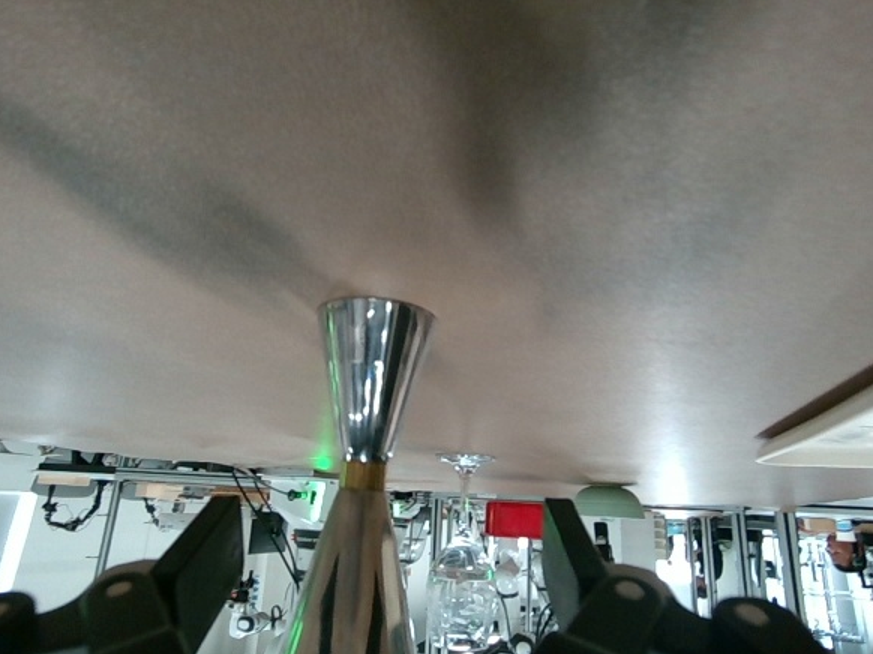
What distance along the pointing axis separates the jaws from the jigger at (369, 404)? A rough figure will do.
1 inch.
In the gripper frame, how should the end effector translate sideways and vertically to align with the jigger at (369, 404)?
It's 0.3 inches to the left and 1.3 inches up.
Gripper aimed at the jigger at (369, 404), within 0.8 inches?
No.
